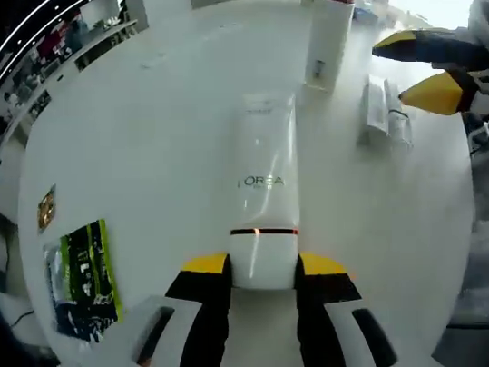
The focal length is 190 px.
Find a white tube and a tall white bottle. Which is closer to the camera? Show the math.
White tube: pixel (262, 239), depth: about 9.9 cm
Tall white bottle: pixel (327, 24), depth: about 14.4 cm
Depths: 9.9 < 14.4
Answer: white tube
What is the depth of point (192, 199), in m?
0.145
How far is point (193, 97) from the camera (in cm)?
21.7
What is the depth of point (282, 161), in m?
0.129
